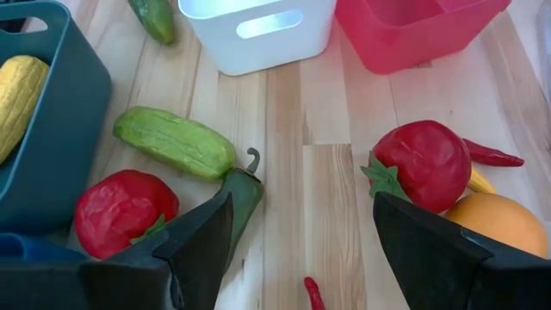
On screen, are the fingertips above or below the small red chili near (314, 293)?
above
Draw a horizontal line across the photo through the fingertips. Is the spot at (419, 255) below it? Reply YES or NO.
YES
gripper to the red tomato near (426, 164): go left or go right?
right
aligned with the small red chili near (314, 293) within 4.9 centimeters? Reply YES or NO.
NO
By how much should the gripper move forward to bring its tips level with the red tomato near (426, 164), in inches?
2.7 inches
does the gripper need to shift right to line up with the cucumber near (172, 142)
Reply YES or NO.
NO
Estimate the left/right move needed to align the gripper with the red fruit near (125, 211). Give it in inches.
left by 4.5 inches
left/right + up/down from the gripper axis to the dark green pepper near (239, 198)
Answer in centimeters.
left by 3.9 centimeters, down by 4.5 centimeters
